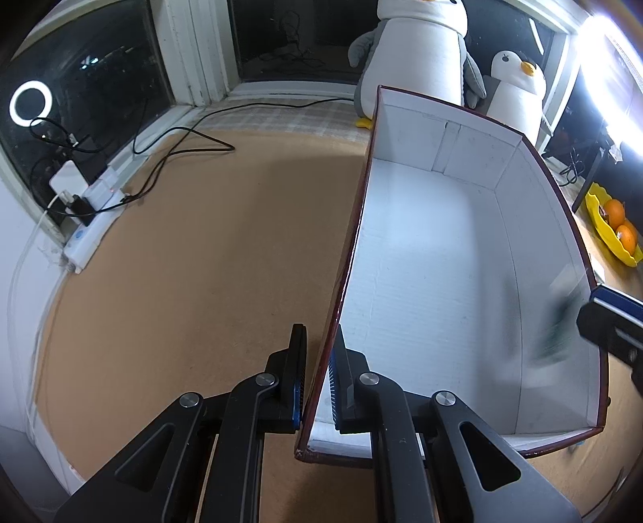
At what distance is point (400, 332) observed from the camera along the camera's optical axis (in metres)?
0.184

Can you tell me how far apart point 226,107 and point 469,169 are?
0.467 m

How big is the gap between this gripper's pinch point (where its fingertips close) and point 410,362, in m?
0.092

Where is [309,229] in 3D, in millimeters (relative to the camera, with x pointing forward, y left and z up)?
(238, 7, 37)

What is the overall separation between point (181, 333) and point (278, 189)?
0.598 ft

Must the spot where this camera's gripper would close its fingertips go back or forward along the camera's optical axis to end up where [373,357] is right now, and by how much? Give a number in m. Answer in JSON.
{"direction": "forward", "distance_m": 0.045}

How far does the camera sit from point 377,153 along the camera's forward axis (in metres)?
0.287

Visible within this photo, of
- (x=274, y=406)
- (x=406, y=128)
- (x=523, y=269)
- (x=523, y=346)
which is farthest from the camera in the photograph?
(x=406, y=128)

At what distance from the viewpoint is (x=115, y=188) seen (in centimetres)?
25.4

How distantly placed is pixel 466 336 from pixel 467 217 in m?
0.143

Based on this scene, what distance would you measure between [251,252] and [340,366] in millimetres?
164

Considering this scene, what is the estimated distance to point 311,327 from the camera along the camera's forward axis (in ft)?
0.623

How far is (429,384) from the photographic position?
162 millimetres

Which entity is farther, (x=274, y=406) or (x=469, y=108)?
(x=469, y=108)

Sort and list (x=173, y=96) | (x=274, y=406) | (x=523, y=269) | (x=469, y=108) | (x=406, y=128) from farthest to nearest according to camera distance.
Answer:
(x=173, y=96) > (x=469, y=108) > (x=406, y=128) > (x=523, y=269) > (x=274, y=406)

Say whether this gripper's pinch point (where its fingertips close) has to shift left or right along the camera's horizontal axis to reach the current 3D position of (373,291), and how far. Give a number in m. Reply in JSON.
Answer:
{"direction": "right", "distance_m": 0.047}

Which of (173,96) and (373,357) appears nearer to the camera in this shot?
(373,357)

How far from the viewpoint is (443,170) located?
0.913 ft

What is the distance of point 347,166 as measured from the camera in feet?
0.947

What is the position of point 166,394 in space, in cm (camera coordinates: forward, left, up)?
(15.8, 12.5, -10.5)

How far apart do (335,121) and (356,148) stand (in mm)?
92

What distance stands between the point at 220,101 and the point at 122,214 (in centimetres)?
34.7

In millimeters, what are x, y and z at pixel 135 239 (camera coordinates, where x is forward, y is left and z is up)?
(239, 220, 34)

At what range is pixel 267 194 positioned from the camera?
26.4 centimetres

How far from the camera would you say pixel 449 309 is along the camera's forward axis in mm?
192

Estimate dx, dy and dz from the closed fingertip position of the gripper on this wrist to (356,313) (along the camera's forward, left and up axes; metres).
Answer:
(0.062, -0.032, -0.001)
